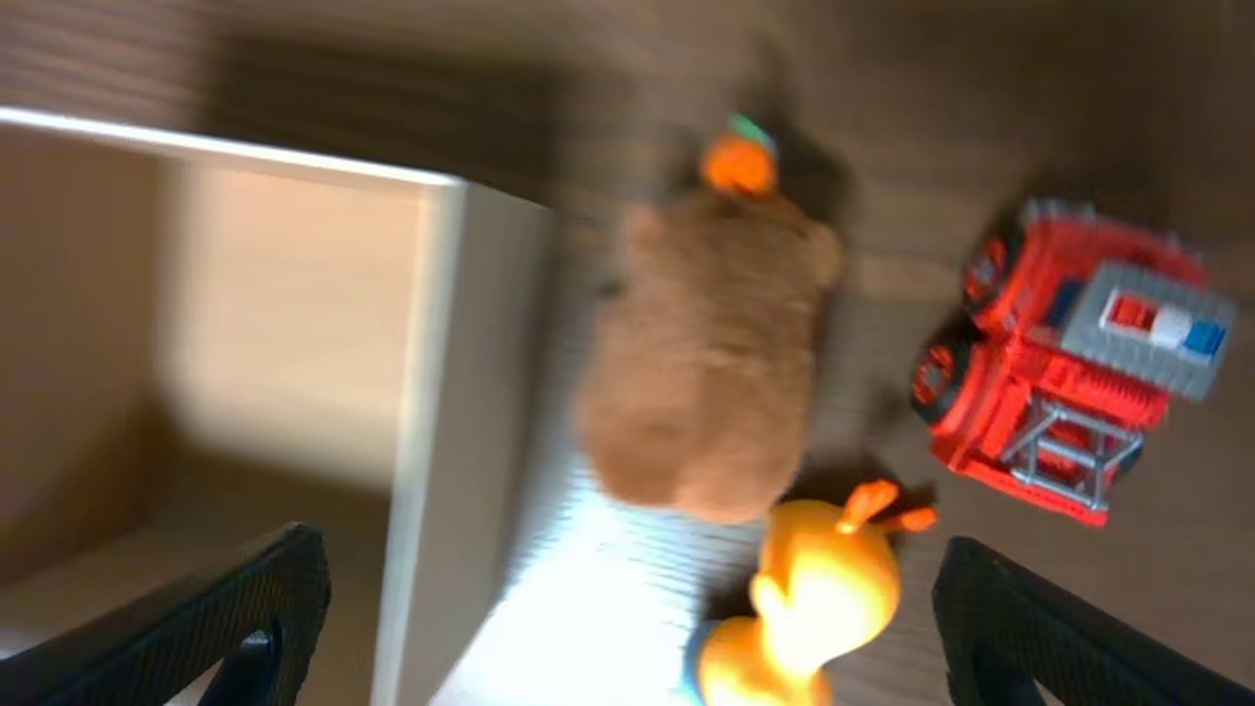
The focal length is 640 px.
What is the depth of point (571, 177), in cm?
25.4
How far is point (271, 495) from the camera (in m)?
0.295
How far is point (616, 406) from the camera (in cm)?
18.8
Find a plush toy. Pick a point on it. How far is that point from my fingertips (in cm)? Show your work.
Where the fingertips would meet: at (620, 584), depth ≈ 9.5 cm
Plush toy: at (699, 375), depth ≈ 17.5 cm
Ahead = object depth − fingertip depth = 17.5 − 9.5 = 8.0 cm
Right of the fingertips ≈ 2.1 cm
Down from the fingertips ≈ -2.8 cm
Total distance = √(ahead² + right² + down²) = √(8.0² + 2.1² + (-2.8)²) = 8.7 cm
